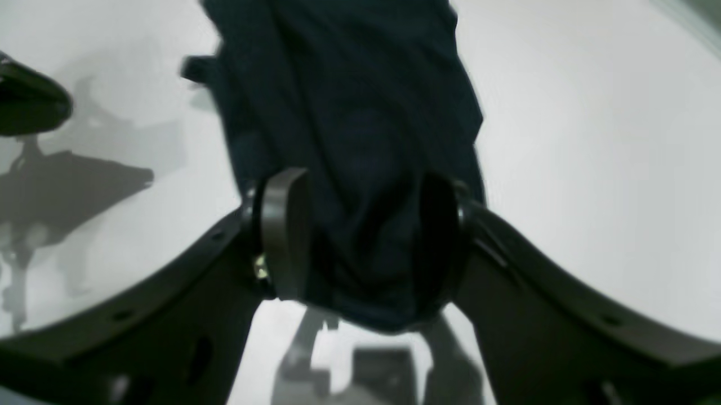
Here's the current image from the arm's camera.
The t-shirt @ 348,84 — depth? Tell me briefly. (Use "n/a" if it's out of view.) Answer: The camera is separated from the t-shirt @ 348,84 by 20.4 centimetres.
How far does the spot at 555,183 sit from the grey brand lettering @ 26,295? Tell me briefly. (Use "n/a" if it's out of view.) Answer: n/a
the depth at the spot at 593,149? Tell me briefly. Answer: The spot at 593,149 is at a depth of 23.4 centimetres.
What depth would a depth sensor at the camera report for the spot at 306,98? Use a full sentence. Answer: Along the camera's viewing axis, the spot at 306,98 is 20.1 centimetres out.
